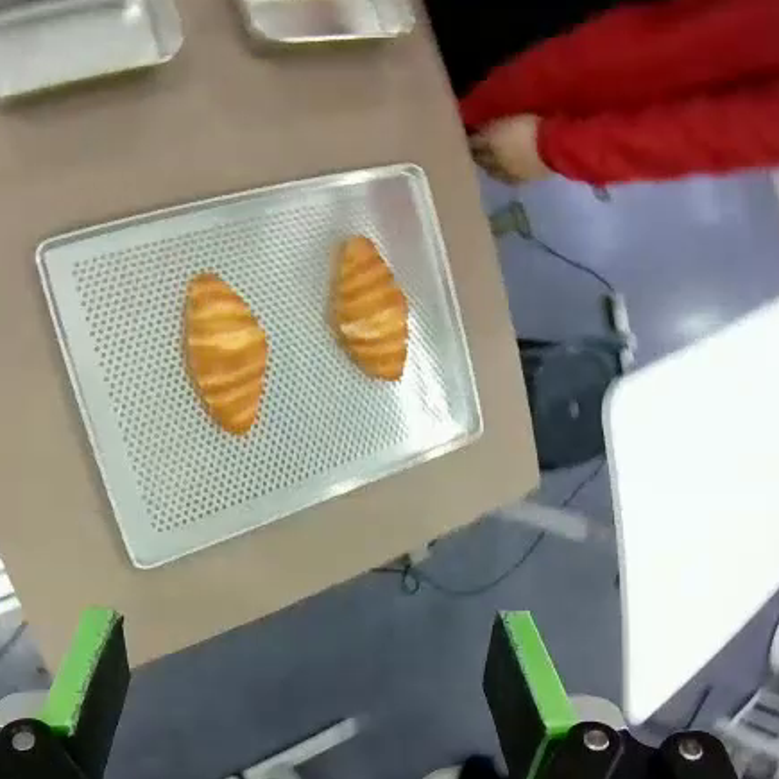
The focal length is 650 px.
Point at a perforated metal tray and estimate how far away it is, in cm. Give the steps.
Location: (190, 486)
Endpoints: (225, 198), (314, 504)
Apparent size = √((314 - 225)² + (504 - 198)²) = 319 px
Physical size ≈ 31.0 cm
Depth = focal length × physical size / apparent size = 650 × 31.0 / 319 = 63.2 cm
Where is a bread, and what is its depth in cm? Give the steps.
Location: (226, 344)
Endpoints: (225, 283), (225, 428)
Apparent size = 428 - 283 = 145 px
Physical size ≈ 12.9 cm
Depth = focal length × physical size / apparent size = 650 × 12.9 / 145 = 57.8 cm
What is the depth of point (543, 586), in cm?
200.7
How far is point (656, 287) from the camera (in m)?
2.12
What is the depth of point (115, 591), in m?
0.58
